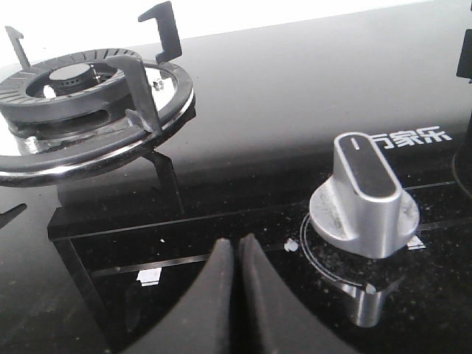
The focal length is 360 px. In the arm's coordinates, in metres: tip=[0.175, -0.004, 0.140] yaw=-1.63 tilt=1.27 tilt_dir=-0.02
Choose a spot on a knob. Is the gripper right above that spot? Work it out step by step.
Knob: at (365, 195)
Where the gripper would land: (243, 318)
Gap right in the image ≈ 0.047 m
Gap up in the image ≈ 0.023 m
Image right, in the arm's axes = (cos(yaw), sin(yaw)) = (cos(-1.63), sin(-1.63)) = (-0.059, -0.998)
Image up, in the arm's axes = (-sin(yaw), cos(yaw)) = (0.998, -0.059)
Move = gap right × image right + gap up × image up = 0.047 × (-0.059, -0.998) + 0.023 × (0.998, -0.059) = (0.020, -0.048) m
Goal = tip + move = (0.175, -0.004) + (0.020, -0.048) = (0.195, -0.052) m
Distance to move = √(0.020² + (-0.048)²) = 0.052 m
Lined up (within 0.02 m)? 0.052 ≥ 0.02, so no
